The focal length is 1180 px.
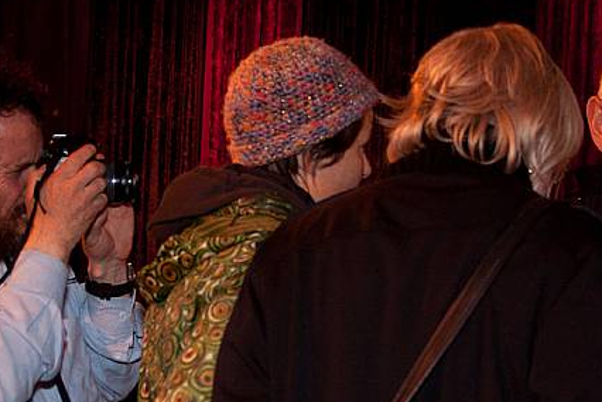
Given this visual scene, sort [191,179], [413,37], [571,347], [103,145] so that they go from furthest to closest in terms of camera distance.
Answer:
[103,145] → [413,37] → [191,179] → [571,347]

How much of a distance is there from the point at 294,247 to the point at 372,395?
253 millimetres

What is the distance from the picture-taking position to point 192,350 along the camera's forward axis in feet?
6.16

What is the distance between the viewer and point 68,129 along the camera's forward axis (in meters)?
8.05

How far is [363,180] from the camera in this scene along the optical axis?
6.71ft

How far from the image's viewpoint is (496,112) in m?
1.68

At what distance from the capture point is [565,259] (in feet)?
5.09

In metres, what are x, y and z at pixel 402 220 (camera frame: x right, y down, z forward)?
(0.14, 0.03, 1.63)

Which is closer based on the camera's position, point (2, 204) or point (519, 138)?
point (519, 138)

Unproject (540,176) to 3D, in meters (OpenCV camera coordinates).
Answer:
(0.35, -0.04, 1.70)

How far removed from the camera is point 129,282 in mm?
2588

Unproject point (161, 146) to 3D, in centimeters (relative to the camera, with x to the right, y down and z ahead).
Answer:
(-93, -36, 786)

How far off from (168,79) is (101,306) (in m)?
5.43

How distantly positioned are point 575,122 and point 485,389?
1.43 ft

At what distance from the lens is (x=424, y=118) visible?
1707mm

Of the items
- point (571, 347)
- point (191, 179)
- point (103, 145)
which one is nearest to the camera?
point (571, 347)

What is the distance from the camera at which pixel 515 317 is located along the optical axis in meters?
1.55

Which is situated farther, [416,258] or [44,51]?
[44,51]

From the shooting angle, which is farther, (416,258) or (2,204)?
(2,204)

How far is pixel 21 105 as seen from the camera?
256cm

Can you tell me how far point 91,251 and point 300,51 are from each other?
76cm

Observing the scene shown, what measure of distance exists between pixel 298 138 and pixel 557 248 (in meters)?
0.56

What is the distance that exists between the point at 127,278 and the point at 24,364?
531 millimetres
